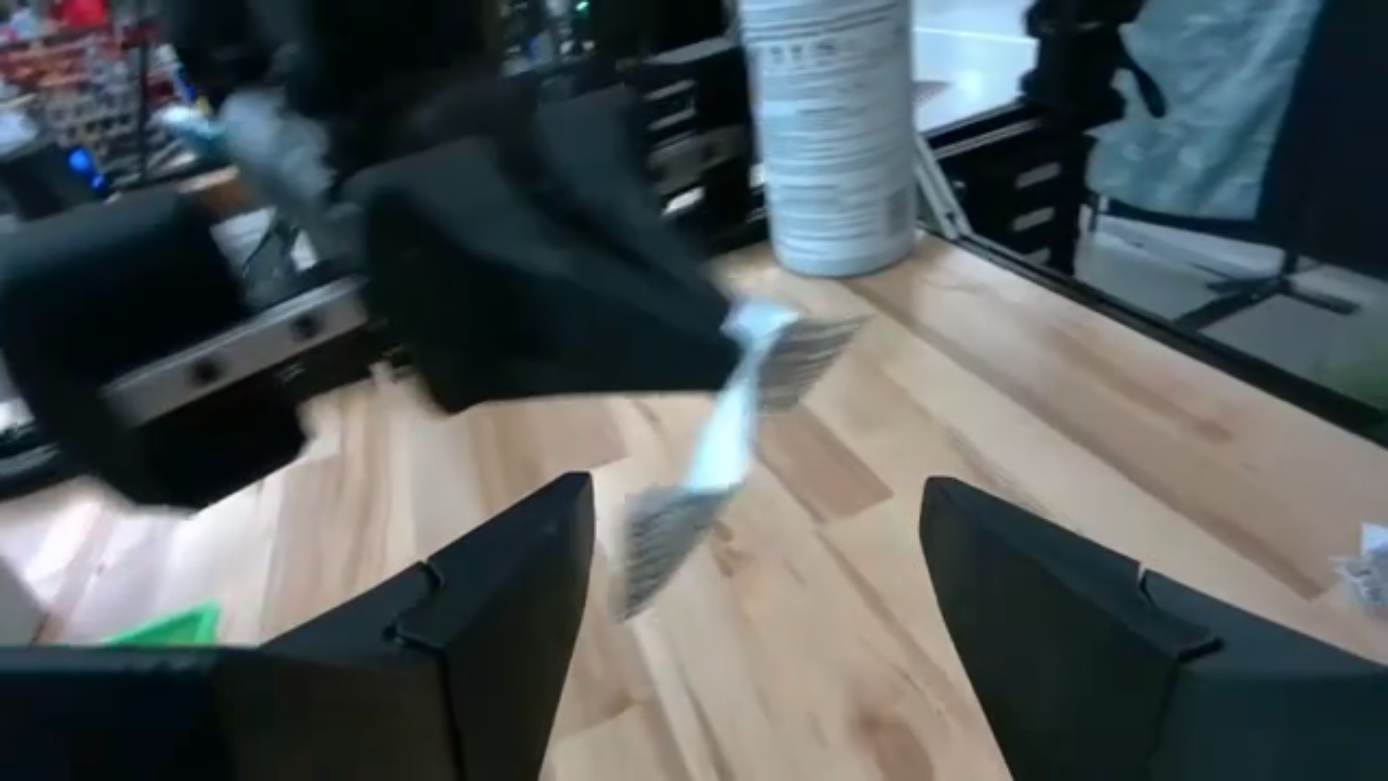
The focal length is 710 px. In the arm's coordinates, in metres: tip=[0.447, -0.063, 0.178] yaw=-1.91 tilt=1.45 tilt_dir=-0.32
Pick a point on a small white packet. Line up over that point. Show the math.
Small white packet: at (792, 346)
Going straight down, the gripper lands at: (763, 519)
Error right in the picture ≈ 0.009 m
Error up in the picture ≈ 0.021 m
Picture right, in the arm's axes = (cos(yaw), sin(yaw)) = (cos(-1.91), sin(-1.91)) = (-0.333, -0.943)
Picture up, in the arm's axes = (-sin(yaw), cos(yaw)) = (0.943, -0.333)
Move = error right × picture right + error up × picture up = 0.009 × (-0.333, -0.943) + 0.021 × (0.943, -0.333) = (0.017, -0.015) m
New position = tip + move = (0.447, -0.063) + (0.017, -0.015) = (0.464, -0.078) m
Length of the move = √(0.017² + (-0.015)²) = 0.023 m
Lined up before moving (within 0.02 m)? 0.023 ≥ 0.02, so no
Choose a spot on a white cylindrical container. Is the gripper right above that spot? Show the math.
White cylindrical container: at (827, 46)
Going straight down, the gripper lands at: (763, 519)
Error right in the picture ≈ 0.080 m
Error up in the picture ≈ 0.389 m
Picture right, in the arm's axes = (cos(yaw), sin(yaw)) = (cos(-1.91), sin(-1.91)) = (-0.333, -0.943)
Picture up, in the arm's axes = (-sin(yaw), cos(yaw)) = (0.943, -0.333)
Move = error right × picture right + error up × picture up = 0.080 × (-0.333, -0.943) + 0.389 × (0.943, -0.333) = (0.340, -0.205) m
New position = tip + move = (0.447, -0.063) + (0.340, -0.205) = (0.787, -0.268) m
Length of the move = √(0.340² + (-0.205)²) = 0.397 m
Lined up (within 0.02 m)? 0.397 ≥ 0.02, so no
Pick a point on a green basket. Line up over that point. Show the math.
Green basket: at (185, 628)
Going straight down, the gripper lands at: (763, 519)
Error right in the picture ≈ -0.228 m
Error up in the picture ≈ 0.106 m, after correcting for the viewing angle (in raw pixels, the point is below the landing spot)
Picture right, in the arm's axes = (cos(yaw), sin(yaw)) = (cos(-1.91), sin(-1.91)) = (-0.333, -0.943)
Picture up, in the arm's axes = (-sin(yaw), cos(yaw)) = (0.943, -0.333)
Move = error right × picture right + error up × picture up = -0.228 × (-0.333, -0.943) + 0.106 × (0.943, -0.333) = (0.176, 0.180) m
New position = tip + move = (0.447, -0.063) + (0.176, 0.180) = (0.623, 0.117) m
Length of the move = √(0.176² + 0.180²) = 0.252 m
Lined up before moving (within 0.02 m)? 0.252 ≥ 0.02, so no
